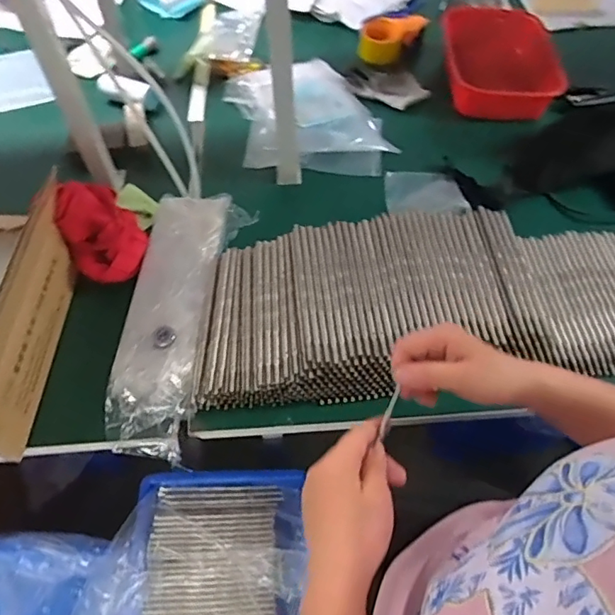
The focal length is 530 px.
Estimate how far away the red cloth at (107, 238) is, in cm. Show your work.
Endpoints: (100, 184), (100, 283)
Physical span ≈ 14.0 cm
Span in the image = 283 - 184 = 99 px
Depth = focal length · physical span / span in the image = 530 · 14.0 / 99 = 74.9 cm
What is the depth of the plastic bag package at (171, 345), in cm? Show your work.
Endpoints: (212, 198), (130, 455)
Physical span ≈ 37.3 cm
Span in the image = √((212 - 130)² + (455 - 198)²) = 270 px
Depth = focal length · physical span / span in the image = 530 · 37.3 / 270 = 73.2 cm
